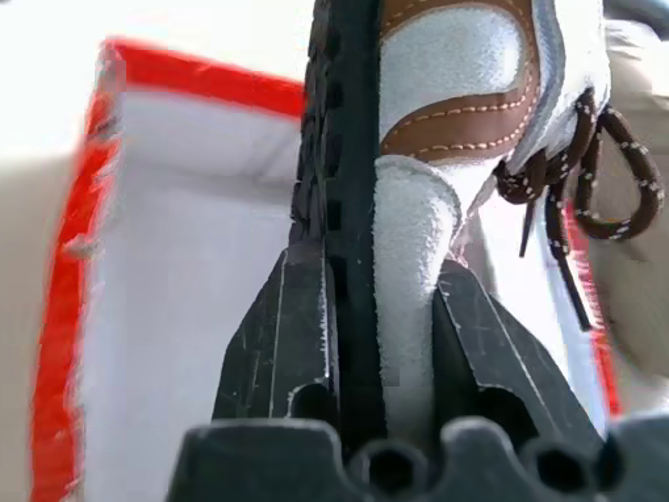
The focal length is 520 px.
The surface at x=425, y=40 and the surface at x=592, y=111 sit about 0.04 m from each other.
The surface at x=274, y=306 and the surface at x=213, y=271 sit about 0.16 m from each other.
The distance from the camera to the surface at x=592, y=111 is 0.10 m.
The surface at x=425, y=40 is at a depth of 0.09 m.
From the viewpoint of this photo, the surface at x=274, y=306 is 0.07 m away.
